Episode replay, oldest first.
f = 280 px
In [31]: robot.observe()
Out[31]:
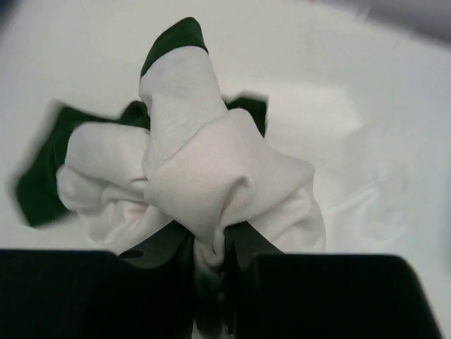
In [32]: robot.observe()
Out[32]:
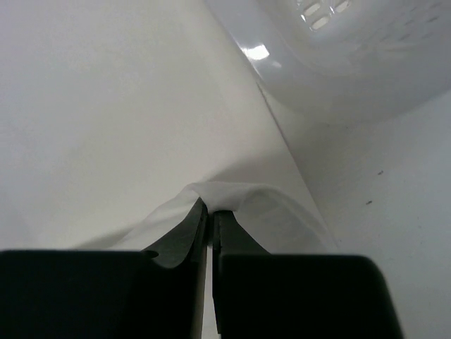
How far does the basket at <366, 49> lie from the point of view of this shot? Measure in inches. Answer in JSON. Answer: {"result_in": 6.7}
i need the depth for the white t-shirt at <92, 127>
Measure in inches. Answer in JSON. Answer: {"result_in": 8.2}
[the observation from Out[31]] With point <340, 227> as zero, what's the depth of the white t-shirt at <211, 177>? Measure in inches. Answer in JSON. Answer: {"result_in": -9.3}
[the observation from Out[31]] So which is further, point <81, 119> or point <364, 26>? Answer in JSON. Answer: {"result": "point <364, 26>"}
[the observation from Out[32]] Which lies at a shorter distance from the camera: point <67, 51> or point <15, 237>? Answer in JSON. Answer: {"result": "point <67, 51>"}
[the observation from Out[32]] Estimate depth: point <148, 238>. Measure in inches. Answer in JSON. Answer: {"result_in": 8.6}
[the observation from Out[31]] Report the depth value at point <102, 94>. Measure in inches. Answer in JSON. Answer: {"result_in": 14.0}
